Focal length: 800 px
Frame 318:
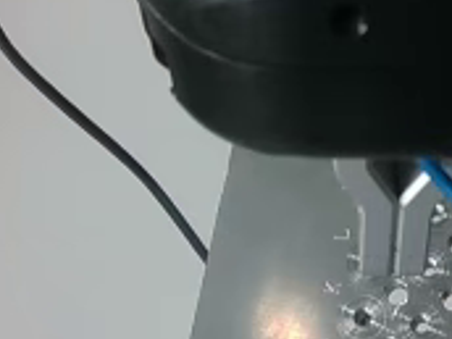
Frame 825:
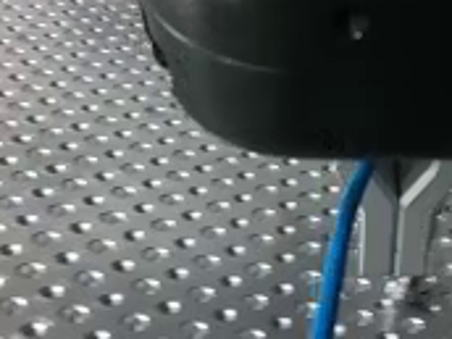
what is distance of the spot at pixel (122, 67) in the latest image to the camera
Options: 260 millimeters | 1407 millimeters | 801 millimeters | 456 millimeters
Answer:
456 millimeters
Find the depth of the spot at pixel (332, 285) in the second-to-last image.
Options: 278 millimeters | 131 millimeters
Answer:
278 millimeters
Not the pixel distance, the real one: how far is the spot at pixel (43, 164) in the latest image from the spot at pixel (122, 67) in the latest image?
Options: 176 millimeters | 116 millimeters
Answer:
116 millimeters
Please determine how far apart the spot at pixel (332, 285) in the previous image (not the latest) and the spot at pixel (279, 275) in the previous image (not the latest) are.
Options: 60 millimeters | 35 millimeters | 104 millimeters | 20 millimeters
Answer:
20 millimeters
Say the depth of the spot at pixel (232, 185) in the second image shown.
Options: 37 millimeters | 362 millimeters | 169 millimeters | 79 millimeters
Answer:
362 millimeters
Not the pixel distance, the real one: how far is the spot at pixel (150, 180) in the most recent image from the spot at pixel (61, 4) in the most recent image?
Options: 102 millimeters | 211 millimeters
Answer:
211 millimeters
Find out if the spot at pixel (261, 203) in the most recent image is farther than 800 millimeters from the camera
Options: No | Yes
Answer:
No
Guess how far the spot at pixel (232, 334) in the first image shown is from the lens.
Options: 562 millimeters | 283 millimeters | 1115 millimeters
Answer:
283 millimeters
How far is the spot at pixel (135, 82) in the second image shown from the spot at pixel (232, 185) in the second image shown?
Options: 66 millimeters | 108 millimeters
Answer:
108 millimeters
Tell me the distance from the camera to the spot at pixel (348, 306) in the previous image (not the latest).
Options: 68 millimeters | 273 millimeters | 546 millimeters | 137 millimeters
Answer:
273 millimeters
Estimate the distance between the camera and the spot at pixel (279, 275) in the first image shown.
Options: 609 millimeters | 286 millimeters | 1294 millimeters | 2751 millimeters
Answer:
286 millimeters
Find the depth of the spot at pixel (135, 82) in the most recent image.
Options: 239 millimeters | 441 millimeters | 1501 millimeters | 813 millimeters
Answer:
441 millimeters
